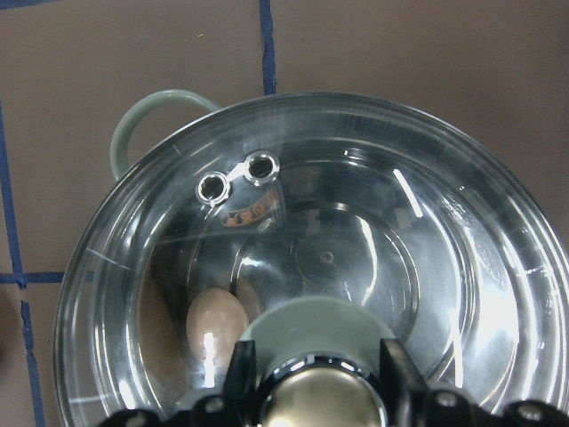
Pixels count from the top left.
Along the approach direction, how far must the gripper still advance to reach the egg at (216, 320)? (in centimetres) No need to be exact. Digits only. 11
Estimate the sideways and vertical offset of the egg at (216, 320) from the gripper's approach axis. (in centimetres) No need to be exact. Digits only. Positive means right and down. [-6, 2]
